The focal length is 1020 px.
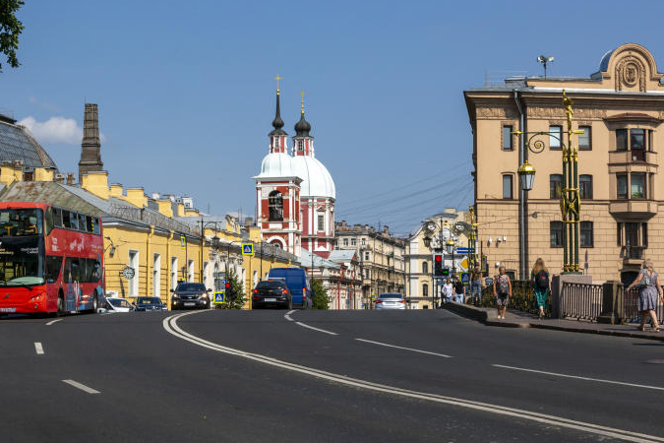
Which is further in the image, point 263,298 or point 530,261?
point 530,261

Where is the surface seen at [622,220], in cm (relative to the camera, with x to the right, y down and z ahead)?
(2033, -8, 7292)

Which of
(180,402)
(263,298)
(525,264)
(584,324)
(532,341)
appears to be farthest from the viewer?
(525,264)

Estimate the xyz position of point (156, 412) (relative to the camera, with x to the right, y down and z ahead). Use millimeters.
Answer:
(-1908, 2087, 11001)

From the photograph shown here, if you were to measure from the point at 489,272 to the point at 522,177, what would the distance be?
40.8m

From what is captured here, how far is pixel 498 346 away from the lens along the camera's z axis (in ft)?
70.8

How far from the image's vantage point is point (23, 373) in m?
15.3

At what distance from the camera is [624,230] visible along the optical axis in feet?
239

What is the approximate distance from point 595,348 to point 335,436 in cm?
1293

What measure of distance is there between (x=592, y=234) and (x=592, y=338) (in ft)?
163

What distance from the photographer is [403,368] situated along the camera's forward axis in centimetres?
1611

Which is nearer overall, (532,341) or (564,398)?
(564,398)

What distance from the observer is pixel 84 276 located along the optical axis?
38688mm

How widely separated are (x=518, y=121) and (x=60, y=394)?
6200cm

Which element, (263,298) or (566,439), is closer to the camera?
(566,439)

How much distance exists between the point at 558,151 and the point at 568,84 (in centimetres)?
490

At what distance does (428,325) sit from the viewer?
96.4 ft

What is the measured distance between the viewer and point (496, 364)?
1709cm

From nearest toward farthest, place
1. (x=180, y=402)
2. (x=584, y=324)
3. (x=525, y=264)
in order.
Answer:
(x=180, y=402)
(x=584, y=324)
(x=525, y=264)

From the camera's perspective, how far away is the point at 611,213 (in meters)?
72.6

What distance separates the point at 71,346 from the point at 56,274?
47.7 ft

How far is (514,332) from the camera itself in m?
26.7

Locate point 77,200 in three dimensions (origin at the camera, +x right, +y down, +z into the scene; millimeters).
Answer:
(-15495, -1295, 61488)
